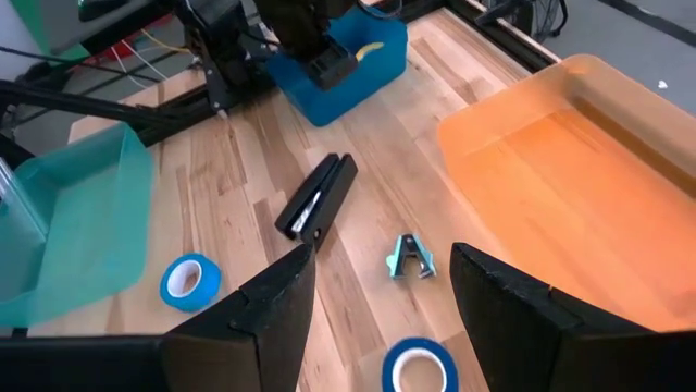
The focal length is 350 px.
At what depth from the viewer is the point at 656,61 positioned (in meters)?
1.456

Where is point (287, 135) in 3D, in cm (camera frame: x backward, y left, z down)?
(-51.9, 9.8, -9.0)

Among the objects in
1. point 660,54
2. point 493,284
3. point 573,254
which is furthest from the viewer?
point 660,54

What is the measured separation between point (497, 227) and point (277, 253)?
0.796 ft

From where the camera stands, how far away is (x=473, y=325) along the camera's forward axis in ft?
0.297

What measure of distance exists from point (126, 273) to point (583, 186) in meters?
0.522

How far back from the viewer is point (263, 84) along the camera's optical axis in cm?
58.2

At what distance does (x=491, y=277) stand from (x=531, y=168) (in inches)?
13.80

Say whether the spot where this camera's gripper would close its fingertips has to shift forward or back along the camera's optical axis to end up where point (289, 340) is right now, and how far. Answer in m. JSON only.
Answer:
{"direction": "back", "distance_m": 0.031}

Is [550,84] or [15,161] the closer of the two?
[550,84]

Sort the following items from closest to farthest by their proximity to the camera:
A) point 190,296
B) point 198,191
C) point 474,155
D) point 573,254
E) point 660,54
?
point 573,254
point 190,296
point 474,155
point 198,191
point 660,54

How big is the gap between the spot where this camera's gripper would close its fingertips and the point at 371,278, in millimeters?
263

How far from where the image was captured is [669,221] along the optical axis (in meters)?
0.320

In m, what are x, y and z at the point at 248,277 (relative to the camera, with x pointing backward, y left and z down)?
(-0.401, 0.121, 0.092)

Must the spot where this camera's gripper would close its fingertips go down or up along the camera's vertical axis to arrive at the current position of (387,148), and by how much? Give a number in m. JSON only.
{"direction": "up", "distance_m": 0.080}

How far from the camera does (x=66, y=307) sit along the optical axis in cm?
42.7

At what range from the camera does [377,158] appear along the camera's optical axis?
17.78 inches

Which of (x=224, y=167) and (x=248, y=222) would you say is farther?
(x=224, y=167)

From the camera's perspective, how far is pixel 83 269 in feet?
1.547

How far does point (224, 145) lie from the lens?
542mm

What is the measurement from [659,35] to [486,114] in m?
1.766

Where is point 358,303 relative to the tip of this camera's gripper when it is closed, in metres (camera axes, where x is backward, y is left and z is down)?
(-0.243, 0.007, 0.088)

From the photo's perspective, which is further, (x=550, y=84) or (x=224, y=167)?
(x=224, y=167)

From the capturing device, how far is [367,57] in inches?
18.57

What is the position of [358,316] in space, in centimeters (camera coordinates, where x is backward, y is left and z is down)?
(-34.5, -0.4, 11.7)

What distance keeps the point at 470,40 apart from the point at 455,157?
9.08 inches

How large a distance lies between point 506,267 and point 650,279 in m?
0.307
